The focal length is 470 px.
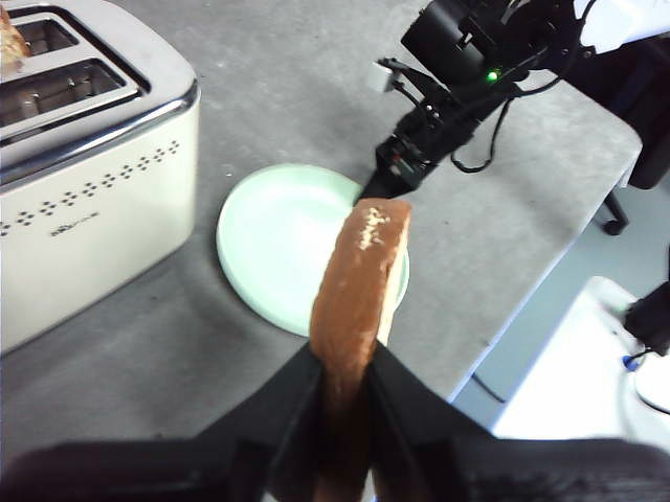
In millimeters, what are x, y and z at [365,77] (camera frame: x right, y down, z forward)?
(35, -265, 725)

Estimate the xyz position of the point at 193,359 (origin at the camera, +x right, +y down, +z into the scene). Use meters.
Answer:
(-0.127, 0.092, 0.406)

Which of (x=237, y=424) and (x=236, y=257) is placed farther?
(x=236, y=257)

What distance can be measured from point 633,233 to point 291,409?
6.801ft

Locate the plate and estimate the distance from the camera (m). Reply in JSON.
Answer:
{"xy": [284, 241], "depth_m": 0.497}

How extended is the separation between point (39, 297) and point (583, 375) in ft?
1.64

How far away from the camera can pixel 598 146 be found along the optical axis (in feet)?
2.57

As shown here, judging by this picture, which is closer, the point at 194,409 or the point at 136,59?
the point at 136,59

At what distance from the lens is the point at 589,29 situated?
401 millimetres

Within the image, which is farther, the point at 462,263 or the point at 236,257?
the point at 462,263

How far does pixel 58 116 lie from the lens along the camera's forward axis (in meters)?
0.29

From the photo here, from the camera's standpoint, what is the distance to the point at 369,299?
0.11 meters

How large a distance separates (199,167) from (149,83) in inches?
8.42

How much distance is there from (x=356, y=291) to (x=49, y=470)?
2.60 inches

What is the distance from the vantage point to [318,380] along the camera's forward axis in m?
0.10

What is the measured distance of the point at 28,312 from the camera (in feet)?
1.11

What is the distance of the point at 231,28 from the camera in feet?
2.33

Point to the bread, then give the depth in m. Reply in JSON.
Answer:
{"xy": [361, 283], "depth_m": 0.107}

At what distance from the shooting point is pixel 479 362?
1.570ft
